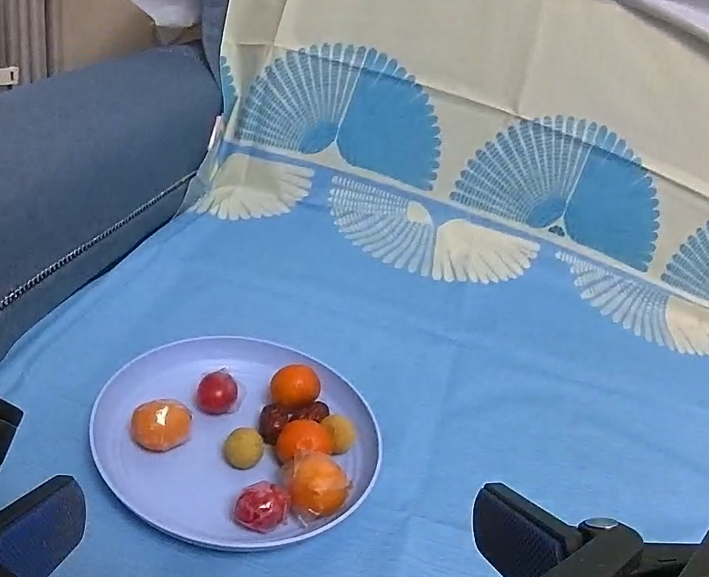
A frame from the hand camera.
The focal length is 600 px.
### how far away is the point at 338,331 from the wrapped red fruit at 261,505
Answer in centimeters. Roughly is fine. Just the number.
23

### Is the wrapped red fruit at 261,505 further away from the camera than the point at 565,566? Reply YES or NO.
YES

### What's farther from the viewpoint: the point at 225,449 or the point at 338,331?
point at 338,331

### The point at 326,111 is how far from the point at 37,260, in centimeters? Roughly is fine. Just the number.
42

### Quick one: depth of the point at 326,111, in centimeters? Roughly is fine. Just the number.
74

